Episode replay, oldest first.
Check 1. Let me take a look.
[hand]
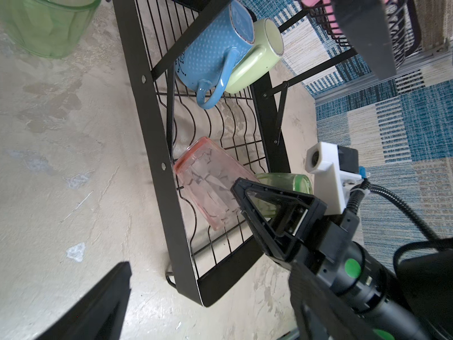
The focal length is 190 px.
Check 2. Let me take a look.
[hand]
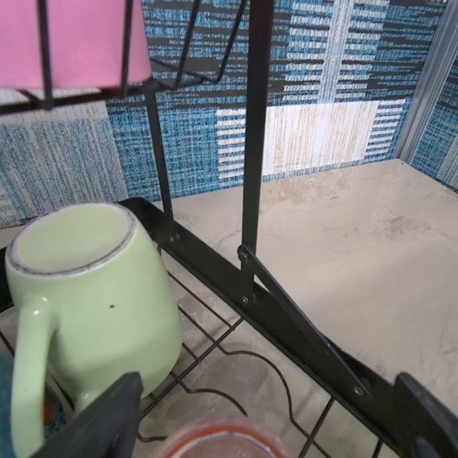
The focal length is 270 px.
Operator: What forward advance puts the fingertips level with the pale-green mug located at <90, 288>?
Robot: Approx. 3.6 cm.
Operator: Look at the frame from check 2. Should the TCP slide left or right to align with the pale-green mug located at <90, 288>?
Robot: Easy: left.
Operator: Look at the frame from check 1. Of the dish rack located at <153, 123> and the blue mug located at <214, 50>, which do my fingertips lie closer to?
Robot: It's the dish rack that's closer.
